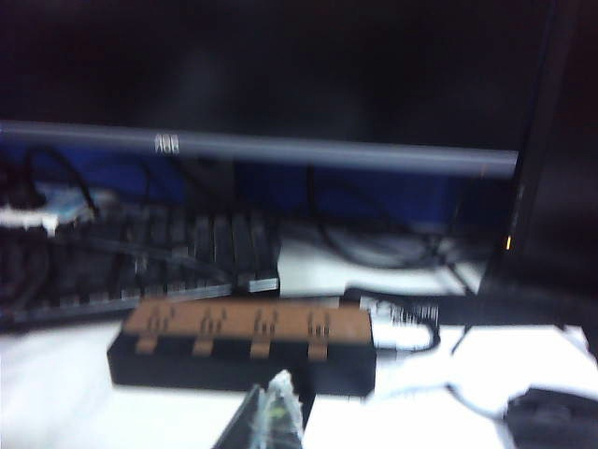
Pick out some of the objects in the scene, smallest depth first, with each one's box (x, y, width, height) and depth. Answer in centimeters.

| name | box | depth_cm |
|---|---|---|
| black computer mouse | [505, 388, 93, 61] | 26.7 |
| black and brown box | [108, 299, 268, 97] | 31.5 |
| black cable | [445, 384, 59, 39] | 31.9 |
| black computer monitor | [0, 0, 555, 178] | 34.6 |
| black keyboard | [0, 207, 279, 122] | 38.6 |
| black computer monitor | [483, 0, 115, 300] | 39.4 |
| black cable | [375, 299, 66, 56] | 39.5 |
| black cable | [446, 262, 30, 34] | 44.4 |
| black cable | [306, 166, 131, 103] | 47.4 |
| black cable | [23, 146, 77, 71] | 50.1 |
| black cable | [307, 167, 106, 67] | 56.8 |

